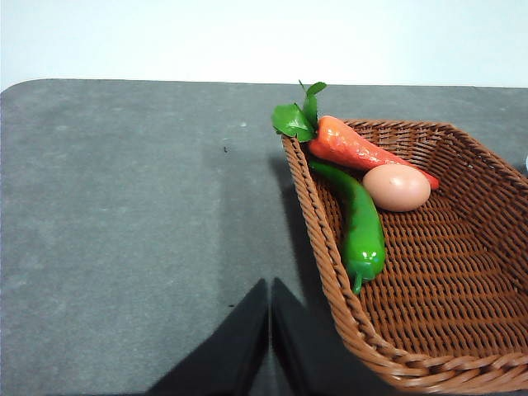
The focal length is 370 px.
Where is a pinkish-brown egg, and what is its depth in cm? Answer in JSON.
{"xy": [397, 188], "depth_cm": 33.0}
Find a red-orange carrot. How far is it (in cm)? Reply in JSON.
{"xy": [364, 150], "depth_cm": 36.1}
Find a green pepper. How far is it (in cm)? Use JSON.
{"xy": [360, 223], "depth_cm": 28.3}
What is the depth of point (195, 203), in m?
0.37
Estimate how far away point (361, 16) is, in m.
0.67
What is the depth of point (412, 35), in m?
0.70
